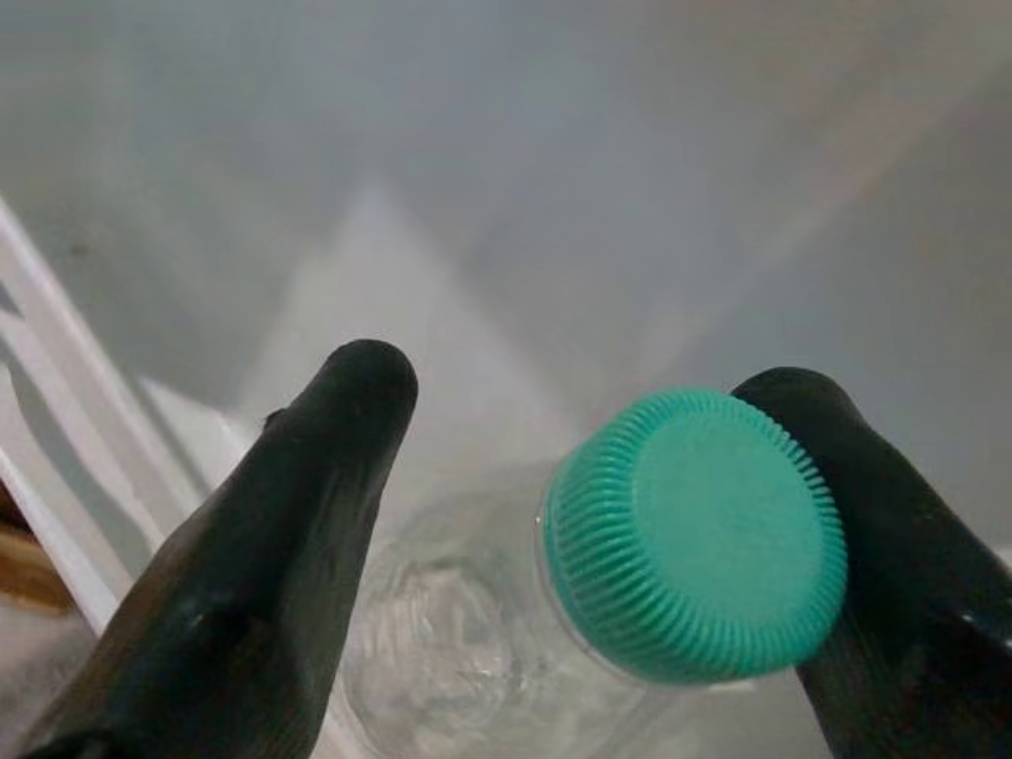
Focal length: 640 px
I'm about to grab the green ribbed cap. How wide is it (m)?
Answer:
0.032
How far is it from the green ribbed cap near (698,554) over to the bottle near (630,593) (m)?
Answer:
0.008
